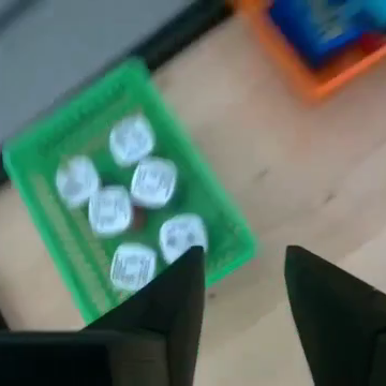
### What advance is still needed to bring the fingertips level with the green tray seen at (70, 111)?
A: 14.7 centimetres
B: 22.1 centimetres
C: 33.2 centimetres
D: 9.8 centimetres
A

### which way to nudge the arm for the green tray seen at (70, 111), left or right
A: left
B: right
A

